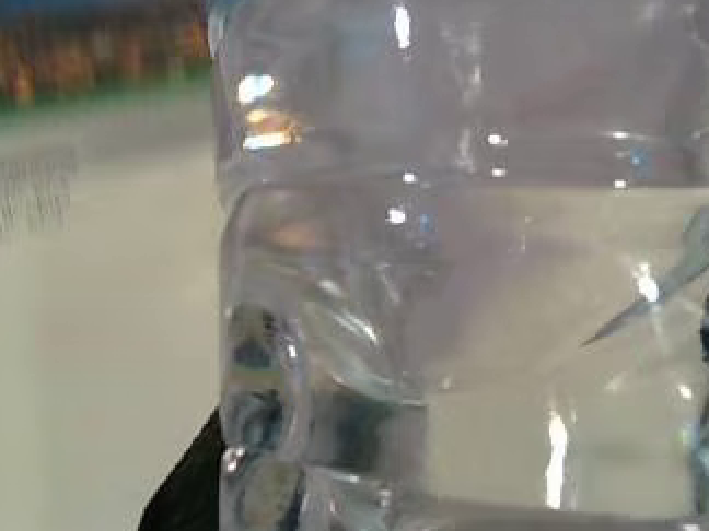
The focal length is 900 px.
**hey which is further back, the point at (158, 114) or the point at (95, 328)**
the point at (158, 114)

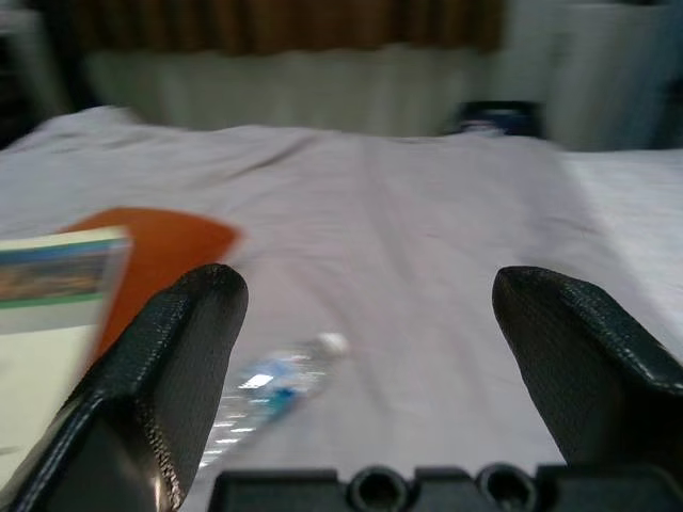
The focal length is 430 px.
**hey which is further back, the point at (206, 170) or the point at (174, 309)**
the point at (206, 170)

